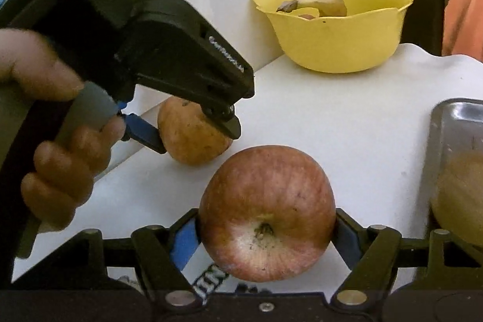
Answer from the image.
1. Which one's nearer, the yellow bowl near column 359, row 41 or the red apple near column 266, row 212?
red apple
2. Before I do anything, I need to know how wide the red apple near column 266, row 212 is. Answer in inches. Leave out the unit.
2.3
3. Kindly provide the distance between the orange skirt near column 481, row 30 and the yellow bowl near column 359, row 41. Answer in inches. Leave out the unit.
19.0
